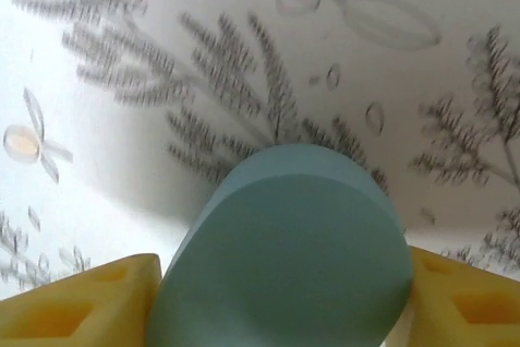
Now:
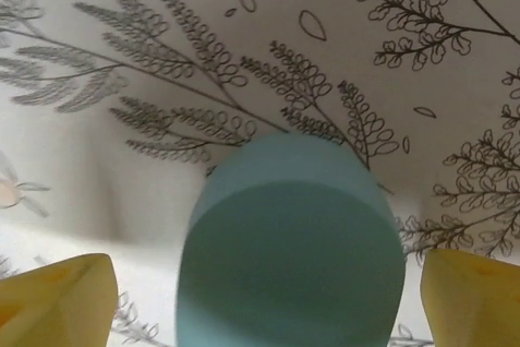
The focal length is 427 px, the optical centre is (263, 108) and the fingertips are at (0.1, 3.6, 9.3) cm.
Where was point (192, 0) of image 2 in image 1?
[286, 56]
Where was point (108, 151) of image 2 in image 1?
[146, 147]
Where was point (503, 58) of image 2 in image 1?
[504, 200]
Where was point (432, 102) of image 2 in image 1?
[437, 210]
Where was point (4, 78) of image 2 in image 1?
[79, 48]
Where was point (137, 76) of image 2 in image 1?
[206, 98]
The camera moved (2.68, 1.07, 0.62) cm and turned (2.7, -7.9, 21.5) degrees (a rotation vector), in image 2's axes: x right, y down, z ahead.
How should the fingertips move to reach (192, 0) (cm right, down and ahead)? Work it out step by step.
Same point in image 1: (286, 56)
Lens distortion: small
With the camera's turn undone = (286, 56) rotated by (-2.7, 7.9, -21.5) degrees = (327, 59)
Shift in x = 327 - 192 = 135 px
Pixels from centre = 327 - 263 = 64 px
Depth = (focal length · move right - pixels from centre · move ahead) / shift = (427 · 2.68 - 64 · 0.62) / 135 = (1144.36 - 39.68) / 135 = 1104.68 / 135 = 8.2 cm
Right of the camera = (x - centre x) · depth / focal length = (192 - 263) · 8.2 / 427 = -1.4 cm
Down from the camera = (y - centre y) · depth / focal length = (0 - 108) · 8.2 / 427 = -2.1 cm
From the fingertips = (right, down, depth) - fingertips = (-1.4, -2.1, 8.2) - (0.1, 3.6, 9.3) = (-1.5, -5.7, -1.1) cm
Between the fingers? no
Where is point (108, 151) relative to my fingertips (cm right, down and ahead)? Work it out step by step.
Same point in image 1: (146, 147)
Lens distortion: small
With the camera's turn undone = (146, 147) rotated by (-2.7, 7.9, -21.5) degrees = (231, 195)
Shift in x = 231 - 108 = 123 px
Pixels from centre = 231 - 263 = -32 px
Depth = (focal length · move right - pixels from centre · move ahead) / shift = (427 · 2.68 - (-32) · 0.62) / 123 = (1144.36 - (-19.84)) / 123 = 1164.2 / 123 = 9.5 cm
Right of the camera = (x - centre x) · depth / focal length = (108 - 263) · 9.5 / 427 = -3.4 cm
Down from the camera = (y - centre y) · depth / focal length = (151 - 108) · 9.5 / 427 = 1.0 cm
From the fingertips = (right, down, depth) - fingertips = (-3.4, 1.0, 9.5) - (0.1, 3.6, 9.3) = (-3.5, -2.6, 0.2) cm
Between the fingers? no
